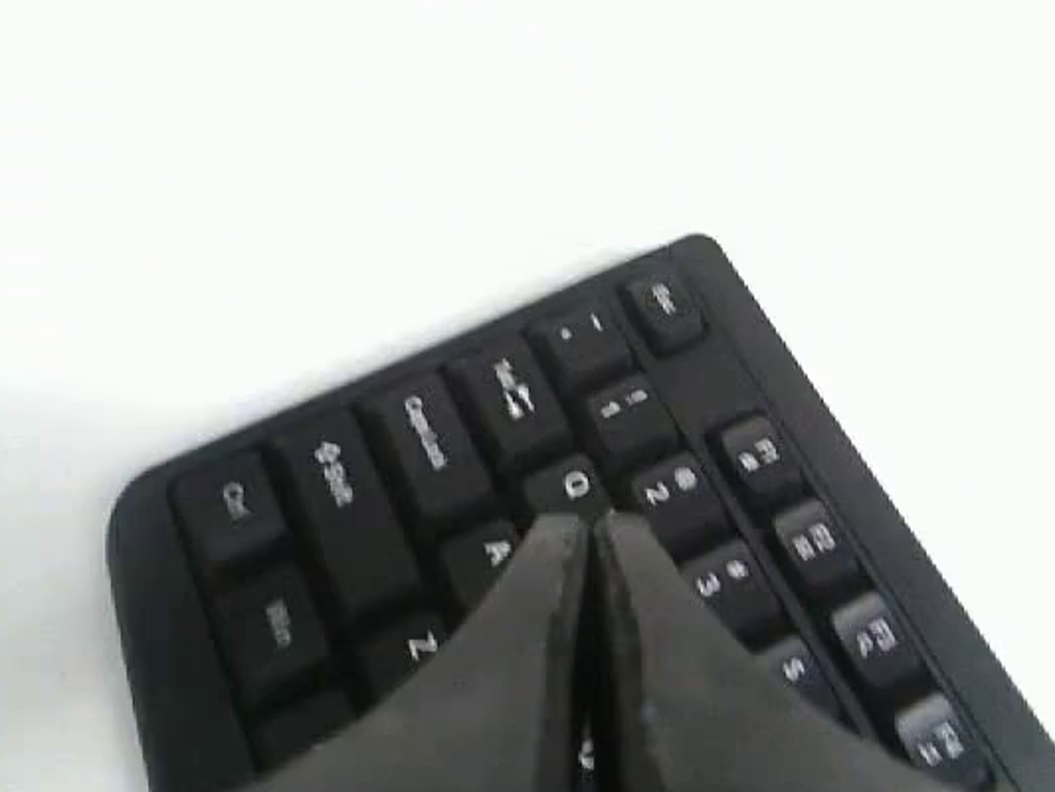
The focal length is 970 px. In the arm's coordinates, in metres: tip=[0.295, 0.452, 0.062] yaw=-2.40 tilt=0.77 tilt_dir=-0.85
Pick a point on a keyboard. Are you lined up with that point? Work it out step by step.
Keyboard: pixel (303, 559)
Where the gripper would land if lowered straight down: (566, 694)
Gap right in the image ≈ -0.050 m
Gap up in the image ≈ 0.023 m
Image right, in the arm's axes = (cos(yaw), sin(yaw)) = (cos(-2.40), sin(-2.40)) = (-0.737, -0.675)
Image up, in the arm's axes = (-sin(yaw), cos(yaw)) = (0.675, -0.737)
Move = gap right · image right + gap up · image up = -0.050 · (-0.737, -0.675) + 0.023 · (0.675, -0.737) = (0.052, 0.017) m
Target = tip + move = (0.295, 0.452) + (0.052, 0.017) = (0.347, 0.469) m
Distance to move = √(0.052² + 0.017²) = 0.055 m
Lined up (within 0.02 m)? 0.055 ≥ 0.02, so no
